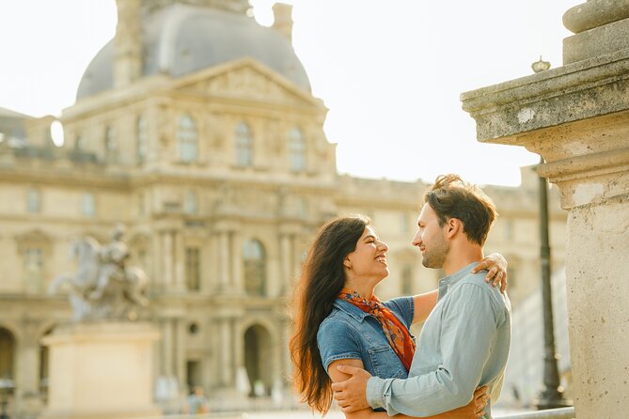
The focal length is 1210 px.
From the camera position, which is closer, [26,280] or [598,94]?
[598,94]

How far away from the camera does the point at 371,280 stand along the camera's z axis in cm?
425

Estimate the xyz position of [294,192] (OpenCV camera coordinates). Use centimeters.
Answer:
(-109, -96, 6712)

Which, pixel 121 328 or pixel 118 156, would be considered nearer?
pixel 121 328

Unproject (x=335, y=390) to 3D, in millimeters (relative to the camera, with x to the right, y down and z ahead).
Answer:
(66, 578, 3863)

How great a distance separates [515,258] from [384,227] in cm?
1035

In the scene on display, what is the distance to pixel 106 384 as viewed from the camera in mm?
27484

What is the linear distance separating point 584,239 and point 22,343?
56421mm

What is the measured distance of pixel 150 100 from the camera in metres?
63.4

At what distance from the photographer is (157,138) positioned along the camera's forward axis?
206ft

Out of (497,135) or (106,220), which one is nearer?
(497,135)

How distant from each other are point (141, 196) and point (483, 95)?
60533 millimetres

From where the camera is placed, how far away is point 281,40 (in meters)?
72.8

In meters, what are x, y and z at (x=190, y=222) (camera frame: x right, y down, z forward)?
(-6.45, 0.66, 62.88)

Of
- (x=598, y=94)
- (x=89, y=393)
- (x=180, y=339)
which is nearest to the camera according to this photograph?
(x=598, y=94)

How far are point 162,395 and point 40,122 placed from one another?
73.7 feet

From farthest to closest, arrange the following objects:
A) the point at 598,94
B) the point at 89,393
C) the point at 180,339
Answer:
the point at 180,339 > the point at 89,393 > the point at 598,94

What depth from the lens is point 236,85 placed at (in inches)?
2581

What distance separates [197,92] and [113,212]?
25.6 feet

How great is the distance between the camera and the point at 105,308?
1122 inches

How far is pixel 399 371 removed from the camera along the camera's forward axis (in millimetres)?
3953

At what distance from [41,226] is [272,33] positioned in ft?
64.6

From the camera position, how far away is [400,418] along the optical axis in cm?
374
